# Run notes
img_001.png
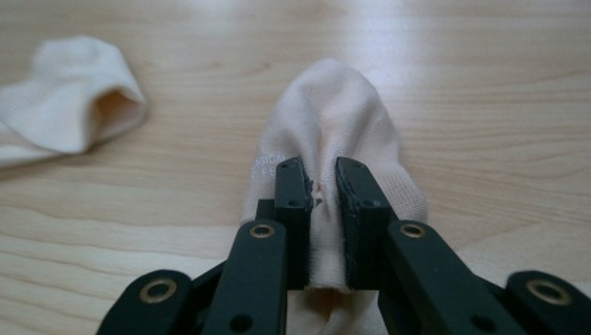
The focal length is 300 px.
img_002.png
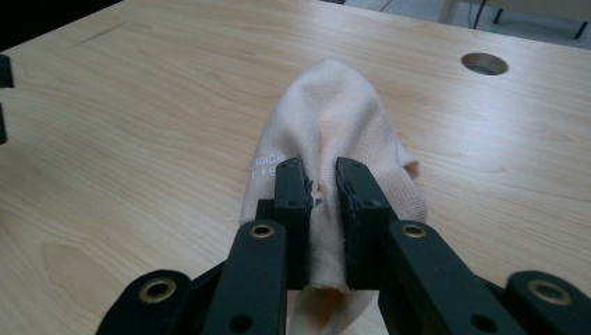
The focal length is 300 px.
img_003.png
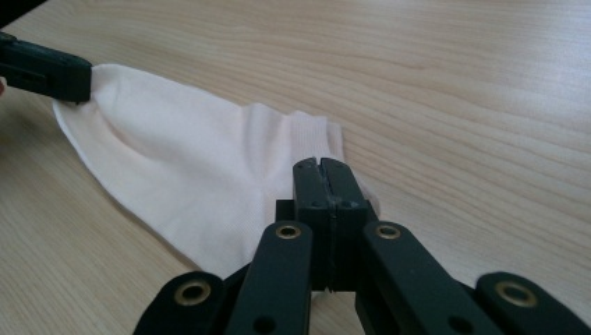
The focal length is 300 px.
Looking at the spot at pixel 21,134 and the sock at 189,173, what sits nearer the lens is the sock at 189,173.
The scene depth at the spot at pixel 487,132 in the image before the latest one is 26.9 cm.
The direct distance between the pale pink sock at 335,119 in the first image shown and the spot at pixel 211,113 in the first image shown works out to 7.8 cm.
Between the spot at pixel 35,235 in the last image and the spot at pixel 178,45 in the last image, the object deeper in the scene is the spot at pixel 178,45 in the last image.
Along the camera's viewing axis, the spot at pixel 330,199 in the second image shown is 9.4 cm out.
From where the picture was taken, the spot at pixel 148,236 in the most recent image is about 15.2 cm away.
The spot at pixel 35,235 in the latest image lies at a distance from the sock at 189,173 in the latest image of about 9.8 cm.
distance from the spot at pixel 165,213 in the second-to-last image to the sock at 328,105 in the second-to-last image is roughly 15.0 cm
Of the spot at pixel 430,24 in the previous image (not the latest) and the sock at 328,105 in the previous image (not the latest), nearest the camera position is the sock at 328,105 in the previous image (not the latest).
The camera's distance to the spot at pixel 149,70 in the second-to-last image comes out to 35.5 cm.
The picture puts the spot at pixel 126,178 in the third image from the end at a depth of 14.9 cm.
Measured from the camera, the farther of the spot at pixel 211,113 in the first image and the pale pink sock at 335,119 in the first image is the spot at pixel 211,113 in the first image.
